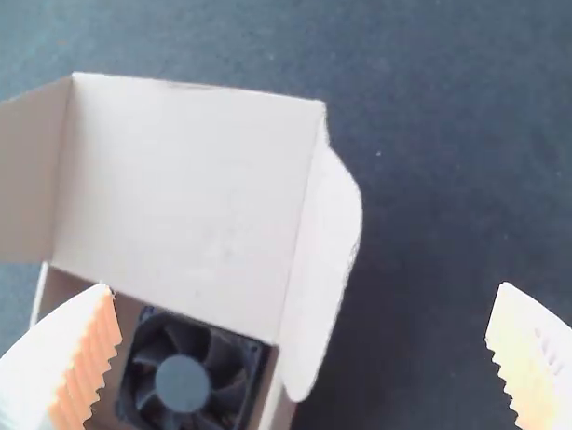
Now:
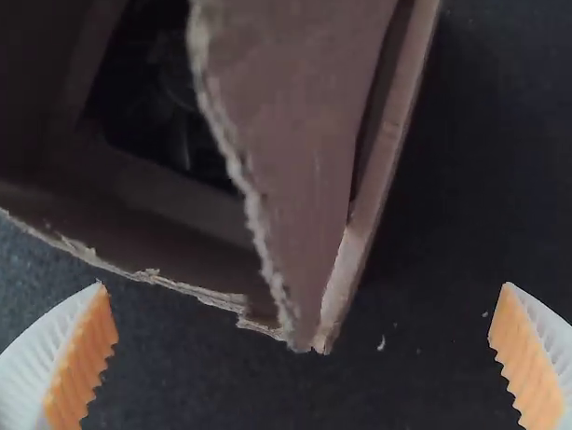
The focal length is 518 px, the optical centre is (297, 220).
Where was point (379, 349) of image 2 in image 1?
out of view
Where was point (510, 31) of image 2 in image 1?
[364, 335]
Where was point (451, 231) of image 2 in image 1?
out of view
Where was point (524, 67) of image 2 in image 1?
[372, 358]
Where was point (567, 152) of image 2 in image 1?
[402, 404]
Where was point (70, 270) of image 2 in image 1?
out of view
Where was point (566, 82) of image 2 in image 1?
[402, 362]
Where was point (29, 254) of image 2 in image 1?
out of view
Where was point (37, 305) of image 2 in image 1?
out of view
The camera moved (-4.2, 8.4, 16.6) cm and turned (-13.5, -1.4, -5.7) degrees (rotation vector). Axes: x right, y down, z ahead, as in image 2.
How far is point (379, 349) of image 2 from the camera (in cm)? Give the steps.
Same point in image 1: out of view, so can't triangulate
Estimated depth ≈ 20.5 cm
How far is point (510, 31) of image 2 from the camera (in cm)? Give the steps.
Same point in image 1: (364, 335)
Lens distortion: too large to triangulate
Estimated depth ≈ 19.1 cm
